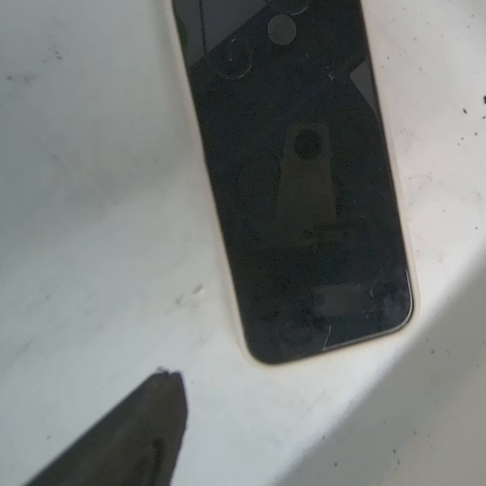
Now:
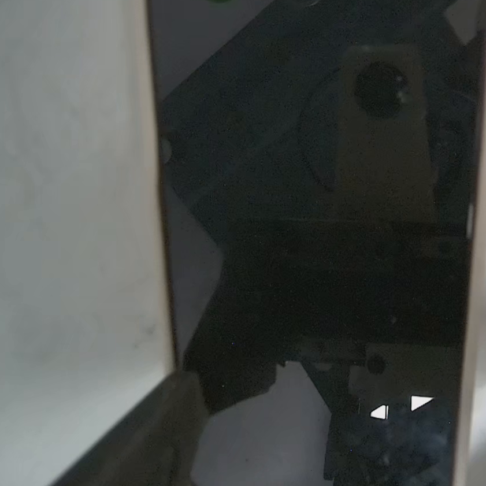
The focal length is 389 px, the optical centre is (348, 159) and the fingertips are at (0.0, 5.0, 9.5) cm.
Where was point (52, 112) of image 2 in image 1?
[120, 160]
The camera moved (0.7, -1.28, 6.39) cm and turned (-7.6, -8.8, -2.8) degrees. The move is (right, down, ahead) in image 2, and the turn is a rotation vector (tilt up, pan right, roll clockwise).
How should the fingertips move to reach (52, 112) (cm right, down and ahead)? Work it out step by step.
Match in image 1: (120, 160)
Lens distortion: small
Corrected for the turn = (120, 160) rotated by (7.6, 8.8, 2.8) degrees = (194, 101)
Parallax in x = 194 - 52 = 142 px
Pixels from centre = 194 - 348 = -154 px
Depth = (focal length × move right - pixels from centre × move ahead) / parallax = (389 × 0.7 - (-154) × 6.39) / 142 = (272.3 - (-984.06)) / 142 = 1256.36 / 142 = 8.8 cm
Right of the camera = (x - centre x) × depth / focal length = (52 - 348) × 8.8 / 389 = -6.7 cm
Down from the camera = (y - centre y) × depth / focal length = (112 - 159) × 8.8 / 389 = -1.1 cm
From the fingertips = (right, down, depth) - fingertips = (-6.7, -1.1, 8.8) - (0.0, 5.0, 9.5) = (-6.7, -6.1, -0.7) cm
Is that point where the fingertips would close? no
